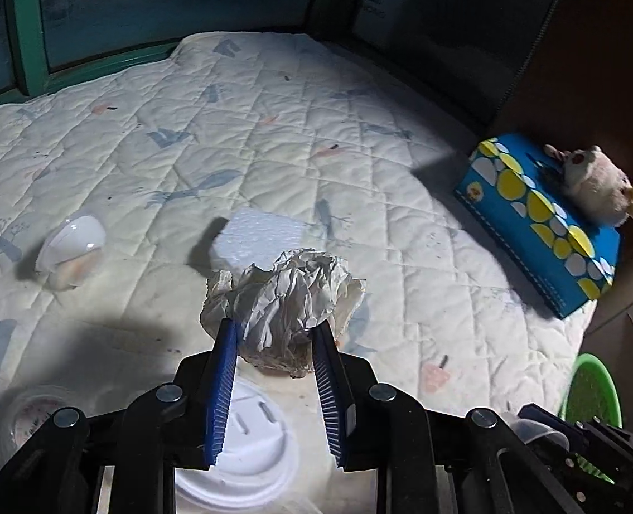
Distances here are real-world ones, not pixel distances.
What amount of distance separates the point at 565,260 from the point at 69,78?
27.81 inches

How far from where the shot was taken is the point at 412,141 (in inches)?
18.41

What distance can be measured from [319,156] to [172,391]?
1.141ft

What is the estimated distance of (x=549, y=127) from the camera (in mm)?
390

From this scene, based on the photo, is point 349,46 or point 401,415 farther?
point 349,46

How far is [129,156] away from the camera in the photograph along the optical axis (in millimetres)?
312

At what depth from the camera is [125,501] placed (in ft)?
0.135

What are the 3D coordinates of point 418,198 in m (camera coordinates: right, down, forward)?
(0.120, -0.067, 0.388)

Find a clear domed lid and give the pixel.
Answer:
(71,246)

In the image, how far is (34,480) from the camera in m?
0.040

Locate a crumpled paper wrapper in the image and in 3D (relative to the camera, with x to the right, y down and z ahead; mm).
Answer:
(281, 296), at (-12, 14, 121)

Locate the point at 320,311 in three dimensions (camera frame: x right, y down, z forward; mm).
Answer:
(2, 20, 123)

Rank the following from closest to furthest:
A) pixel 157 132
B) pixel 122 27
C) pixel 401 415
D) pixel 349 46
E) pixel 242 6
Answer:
pixel 401 415
pixel 157 132
pixel 122 27
pixel 242 6
pixel 349 46

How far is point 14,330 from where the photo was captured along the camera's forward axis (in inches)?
7.05

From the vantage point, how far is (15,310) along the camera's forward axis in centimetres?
18.8

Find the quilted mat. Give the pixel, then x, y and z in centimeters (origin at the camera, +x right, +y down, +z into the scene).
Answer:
[160, 154], at (-16.4, -10.9, 32.5)

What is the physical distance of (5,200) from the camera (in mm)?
234

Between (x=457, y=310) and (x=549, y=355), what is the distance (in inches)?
5.47

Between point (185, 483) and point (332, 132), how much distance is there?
408mm

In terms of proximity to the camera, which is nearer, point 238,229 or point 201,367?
point 201,367
